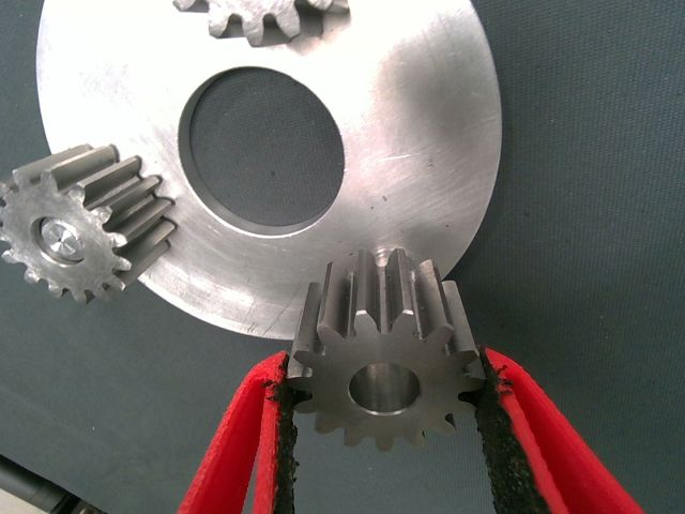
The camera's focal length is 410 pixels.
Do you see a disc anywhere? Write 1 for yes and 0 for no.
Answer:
1
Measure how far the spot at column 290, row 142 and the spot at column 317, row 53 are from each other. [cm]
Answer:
around 2.8 cm
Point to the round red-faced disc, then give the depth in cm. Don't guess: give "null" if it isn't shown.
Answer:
null
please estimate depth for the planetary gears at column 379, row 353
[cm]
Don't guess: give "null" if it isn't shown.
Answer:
around 8.3 cm
